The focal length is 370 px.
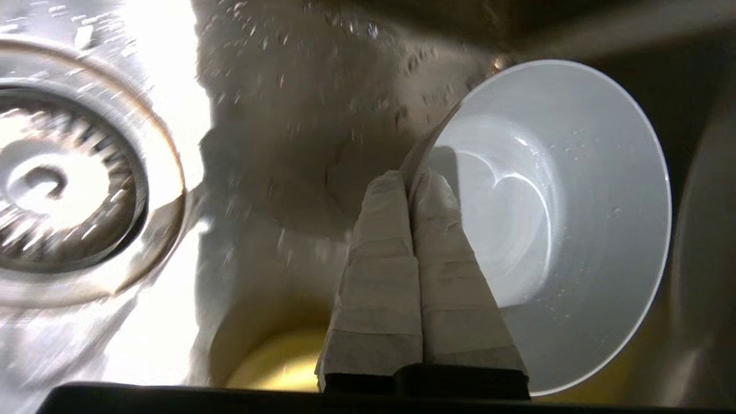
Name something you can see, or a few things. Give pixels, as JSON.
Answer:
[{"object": "white bowl", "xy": [568, 230]}]

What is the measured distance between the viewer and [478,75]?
11.38 inches
